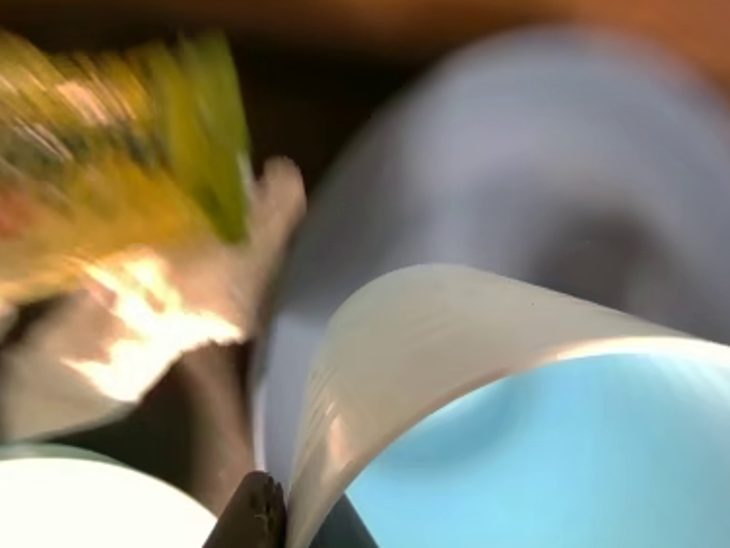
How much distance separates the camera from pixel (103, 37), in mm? 168
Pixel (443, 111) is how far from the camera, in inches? 7.9
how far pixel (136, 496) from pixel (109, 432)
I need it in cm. 3.7
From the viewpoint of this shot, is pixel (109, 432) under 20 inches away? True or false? true
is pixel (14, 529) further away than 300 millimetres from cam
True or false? false
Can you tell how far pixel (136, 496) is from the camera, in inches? 5.8
